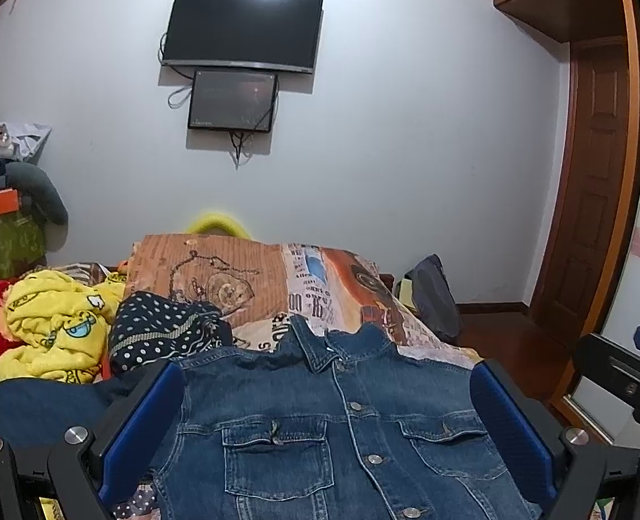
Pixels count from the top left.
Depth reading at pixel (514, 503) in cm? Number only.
24.5
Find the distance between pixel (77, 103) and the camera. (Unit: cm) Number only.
130.9
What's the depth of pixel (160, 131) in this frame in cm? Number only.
146.4
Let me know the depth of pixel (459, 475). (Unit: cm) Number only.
30.1
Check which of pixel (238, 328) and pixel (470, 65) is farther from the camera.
pixel (470, 65)
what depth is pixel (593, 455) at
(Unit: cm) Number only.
5.2
